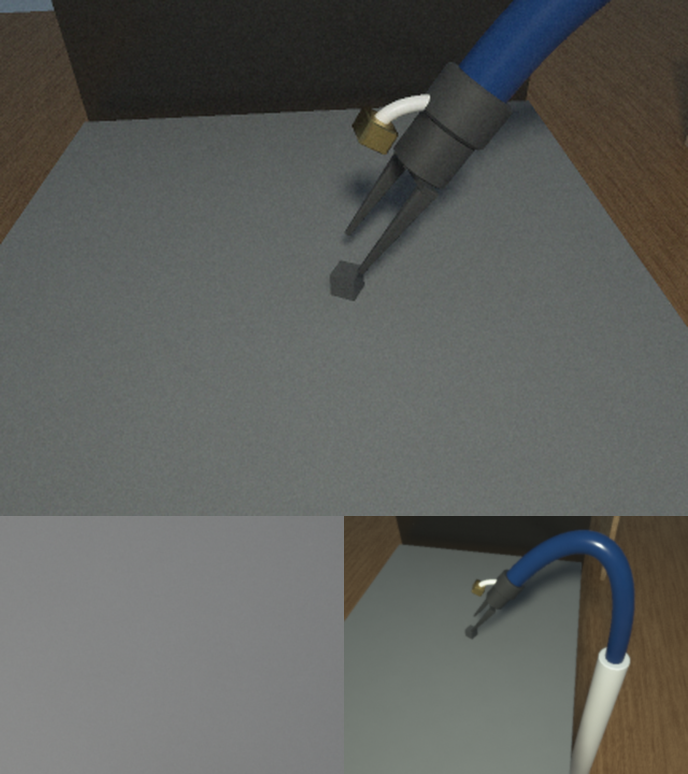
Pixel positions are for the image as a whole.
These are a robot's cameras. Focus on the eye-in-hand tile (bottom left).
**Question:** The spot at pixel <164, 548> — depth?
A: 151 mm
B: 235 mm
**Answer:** B

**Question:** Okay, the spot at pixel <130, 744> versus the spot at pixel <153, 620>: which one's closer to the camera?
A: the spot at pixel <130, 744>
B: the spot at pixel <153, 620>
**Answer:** A

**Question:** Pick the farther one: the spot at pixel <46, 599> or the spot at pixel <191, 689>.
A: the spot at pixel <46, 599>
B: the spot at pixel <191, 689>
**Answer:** A

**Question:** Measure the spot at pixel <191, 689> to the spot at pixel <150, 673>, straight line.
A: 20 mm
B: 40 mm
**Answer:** A

